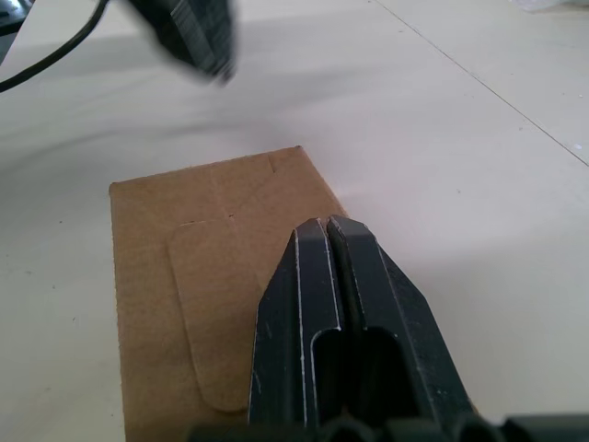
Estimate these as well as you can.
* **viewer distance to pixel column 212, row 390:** 7.9 cm
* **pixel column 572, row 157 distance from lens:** 24.0 cm
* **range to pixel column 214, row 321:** 9.1 cm
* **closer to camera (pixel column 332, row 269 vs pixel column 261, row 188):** pixel column 332, row 269
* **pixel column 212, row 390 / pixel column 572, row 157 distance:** 27.5 cm
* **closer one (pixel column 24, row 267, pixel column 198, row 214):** pixel column 198, row 214
